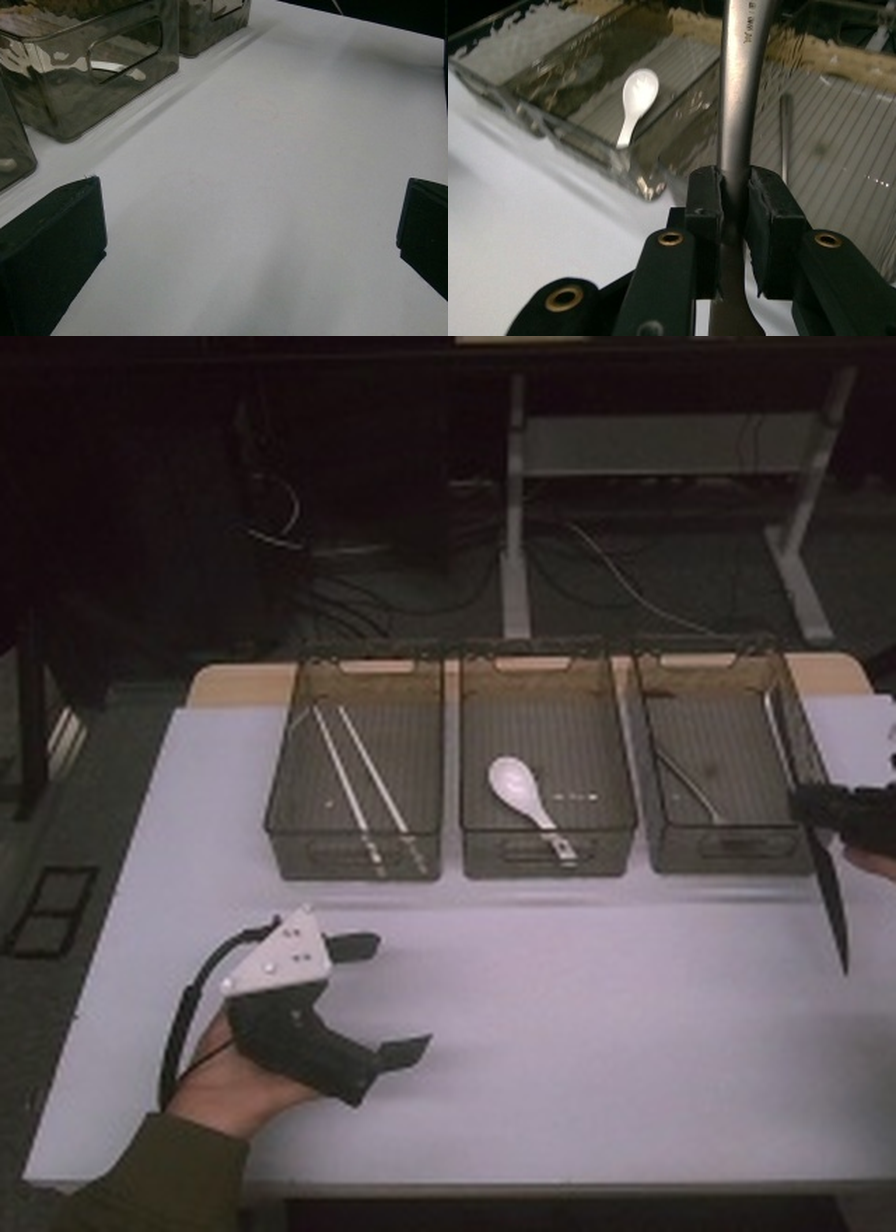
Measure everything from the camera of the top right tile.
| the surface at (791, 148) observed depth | 0.283 m |
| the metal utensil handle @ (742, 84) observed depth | 0.082 m |
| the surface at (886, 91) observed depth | 0.302 m |
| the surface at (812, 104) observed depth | 0.312 m |
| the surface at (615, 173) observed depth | 0.274 m |
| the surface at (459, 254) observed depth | 0.294 m |
